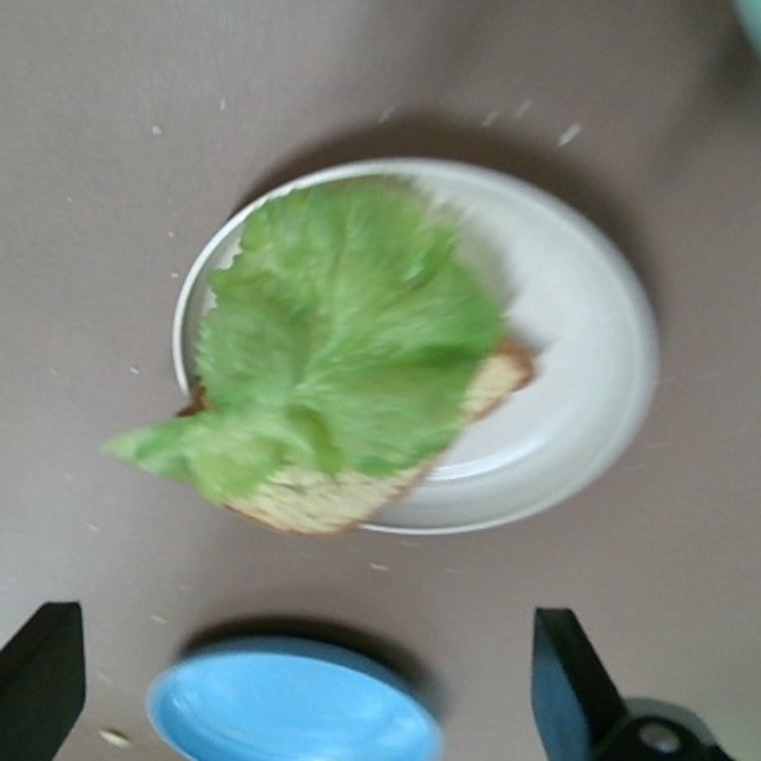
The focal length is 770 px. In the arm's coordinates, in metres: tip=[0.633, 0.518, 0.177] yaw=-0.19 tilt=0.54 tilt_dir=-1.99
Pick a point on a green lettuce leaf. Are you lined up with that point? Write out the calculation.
Green lettuce leaf: pixel (350, 328)
Going straight down, the gripper lands at: (381, 286)
Offset right in the picture: about -0.010 m
Offset up in the picture: about -0.014 m
Picture right, in the arm's axes = (cos(yaw), sin(yaw)) = (cos(-0.19), sin(-0.19)) = (0.982, -0.189)
Picture up, in the arm's axes = (-sin(yaw), cos(yaw)) = (0.189, 0.982)
Move = offset right * picture right + offset up * picture up = -0.010 * (0.982, -0.189) + (-0.014) * (0.189, 0.982) = (-0.012, -0.012) m
Target = tip + move = (0.633, 0.518) + (-0.012, -0.012) = (0.621, 0.506) m
Length of the move = sqrt((-0.012)^2 + (-0.012)^2) = 0.017 m
Lined up (within 0.02 m)? 0.017 < 0.02, so yes
